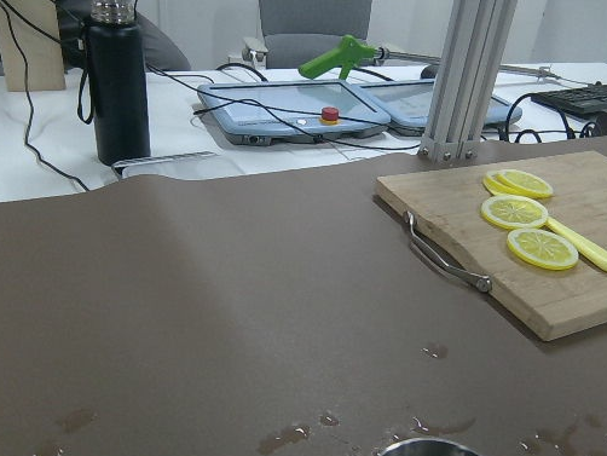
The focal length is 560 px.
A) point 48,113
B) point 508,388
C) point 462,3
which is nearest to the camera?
point 508,388

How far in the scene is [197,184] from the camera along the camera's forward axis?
54.8 centimetres

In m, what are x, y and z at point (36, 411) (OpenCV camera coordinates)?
(-0.144, 0.099, 0.308)

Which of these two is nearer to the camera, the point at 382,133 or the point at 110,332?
the point at 110,332

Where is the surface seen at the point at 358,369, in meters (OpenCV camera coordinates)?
(0.035, 0.090, 0.355)

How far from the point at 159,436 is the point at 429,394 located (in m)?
0.160

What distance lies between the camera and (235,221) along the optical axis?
1.626 feet

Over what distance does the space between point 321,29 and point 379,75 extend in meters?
0.980

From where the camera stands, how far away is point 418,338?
386 millimetres

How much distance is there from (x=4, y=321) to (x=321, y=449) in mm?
219

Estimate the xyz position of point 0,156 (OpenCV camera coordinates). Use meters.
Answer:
(-0.415, -0.098, 0.798)

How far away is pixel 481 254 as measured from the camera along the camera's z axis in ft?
1.491

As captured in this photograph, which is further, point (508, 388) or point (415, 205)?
point (415, 205)

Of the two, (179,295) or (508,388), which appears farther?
(179,295)

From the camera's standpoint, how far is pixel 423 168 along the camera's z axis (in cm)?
62.3

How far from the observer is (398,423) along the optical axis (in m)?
0.320

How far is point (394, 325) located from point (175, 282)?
0.162 metres

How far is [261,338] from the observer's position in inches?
14.68

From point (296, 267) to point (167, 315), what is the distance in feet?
0.358

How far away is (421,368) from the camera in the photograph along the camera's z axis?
0.360 meters

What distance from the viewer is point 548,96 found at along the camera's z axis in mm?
1262

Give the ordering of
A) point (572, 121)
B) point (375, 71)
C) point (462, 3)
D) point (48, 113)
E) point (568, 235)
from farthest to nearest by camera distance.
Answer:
point (375, 71), point (572, 121), point (48, 113), point (462, 3), point (568, 235)

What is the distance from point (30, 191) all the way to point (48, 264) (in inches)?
13.51
